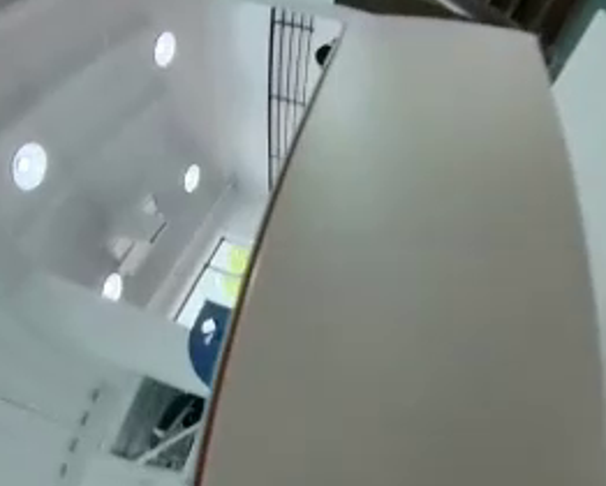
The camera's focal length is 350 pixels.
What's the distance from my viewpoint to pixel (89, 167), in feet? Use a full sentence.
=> In camera coordinates, pixel (89, 167) has a depth of 22.0 ft.
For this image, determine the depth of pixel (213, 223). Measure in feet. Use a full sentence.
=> Judging by eye, pixel (213, 223) is 32.5 ft from the camera.
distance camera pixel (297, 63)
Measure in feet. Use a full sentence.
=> Pixel (297, 63) lies at roughly 22.6 ft from the camera.
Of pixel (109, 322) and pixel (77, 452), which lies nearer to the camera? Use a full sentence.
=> When pixel (109, 322) and pixel (77, 452) are compared by distance to the camera, the closer is pixel (109, 322).
